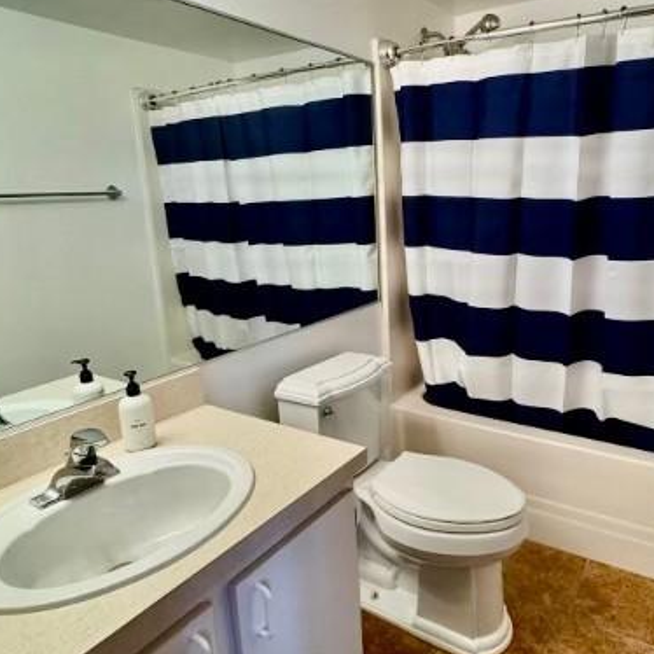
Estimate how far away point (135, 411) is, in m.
1.14
